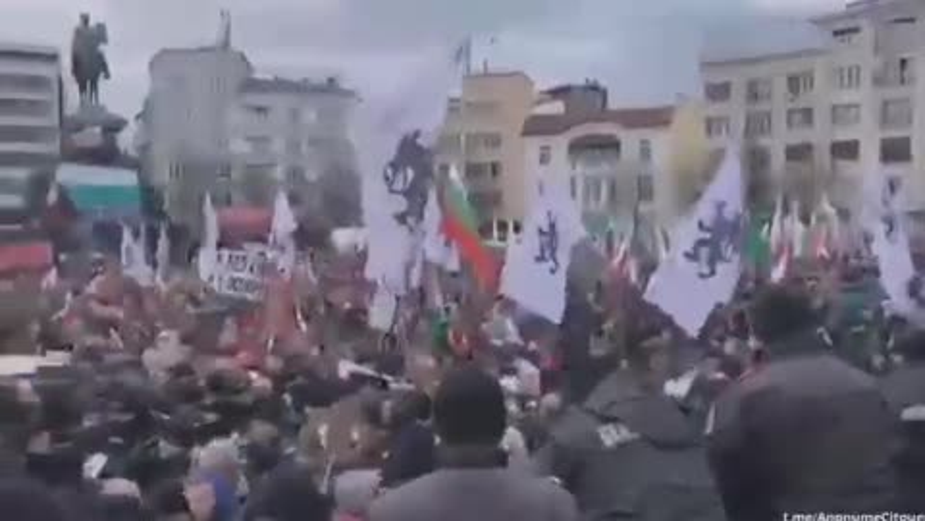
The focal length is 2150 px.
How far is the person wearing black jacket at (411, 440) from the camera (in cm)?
705.5
